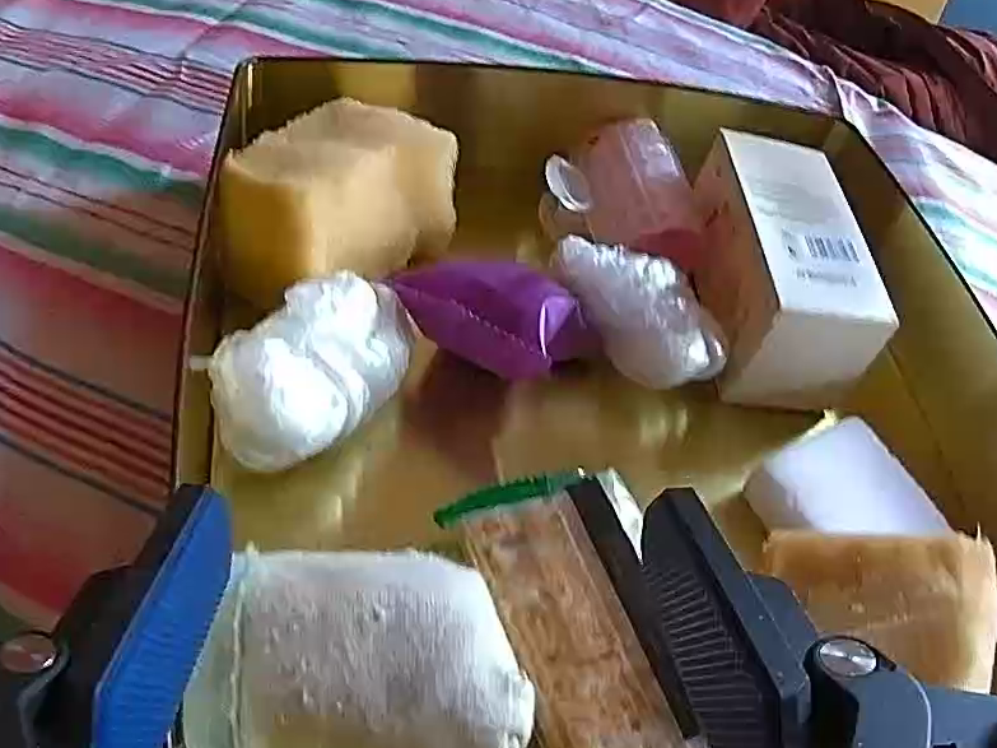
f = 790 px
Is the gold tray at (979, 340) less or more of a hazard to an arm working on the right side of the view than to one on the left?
more

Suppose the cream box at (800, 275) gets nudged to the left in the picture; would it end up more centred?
yes

